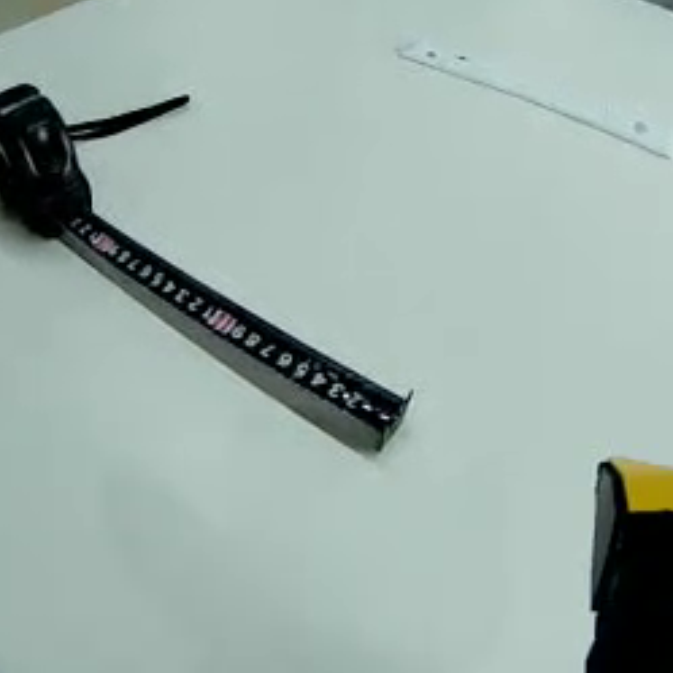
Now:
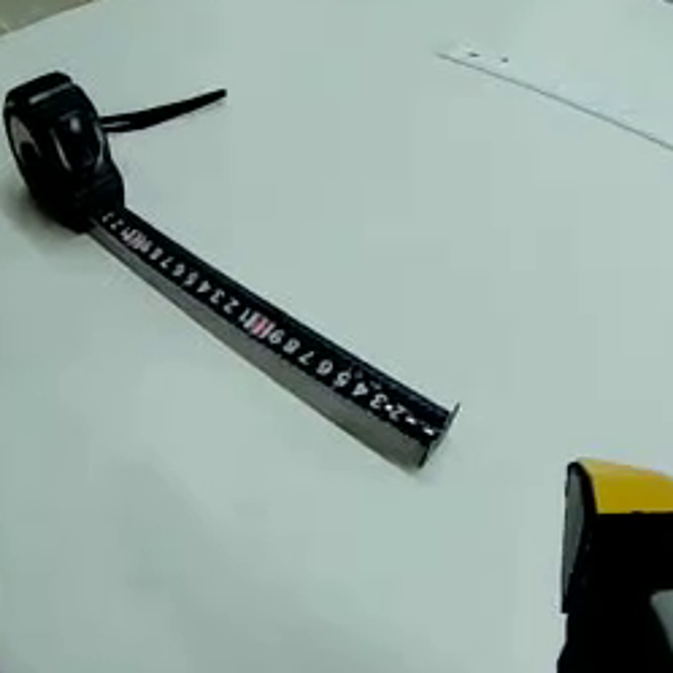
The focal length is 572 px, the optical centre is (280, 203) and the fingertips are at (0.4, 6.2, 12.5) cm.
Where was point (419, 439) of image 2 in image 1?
[375, 425]
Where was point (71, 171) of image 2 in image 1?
[39, 178]
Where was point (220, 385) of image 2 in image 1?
[188, 381]
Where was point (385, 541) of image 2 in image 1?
[350, 526]
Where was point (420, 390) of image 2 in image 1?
[374, 378]
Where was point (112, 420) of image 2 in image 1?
[84, 417]
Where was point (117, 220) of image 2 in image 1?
[85, 225]
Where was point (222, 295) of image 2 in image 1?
[187, 295]
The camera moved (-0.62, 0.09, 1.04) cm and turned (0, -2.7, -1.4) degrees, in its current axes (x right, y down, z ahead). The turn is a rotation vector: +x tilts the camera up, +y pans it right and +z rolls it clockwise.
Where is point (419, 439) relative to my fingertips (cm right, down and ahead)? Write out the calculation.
Match in image 1: (375, 425)
Lens distortion: too large to triangulate
Estimated depth ≈ 21.7 cm
Right of the camera ≈ 5.7 cm
Down from the camera ≈ 9.7 cm
From the fingertips = (right, down, depth) - fingertips = (5.7, 9.7, 21.7) - (0.4, 6.2, 12.5) = (5.3, 3.5, 9.2) cm
Between the fingers? no
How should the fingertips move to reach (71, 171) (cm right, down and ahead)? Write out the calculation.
Match in image 1: (39, 178)
Lens distortion: too large to triangulate
Estimated depth ≈ 32.1 cm
Right of the camera ≈ -12.3 cm
Down from the camera ≈ -1.9 cm
From the fingertips = (right, down, depth) - fingertips = (-12.3, -1.9, 32.1) - (0.4, 6.2, 12.5) = (-12.7, -8.1, 19.6) cm
Between the fingers? no
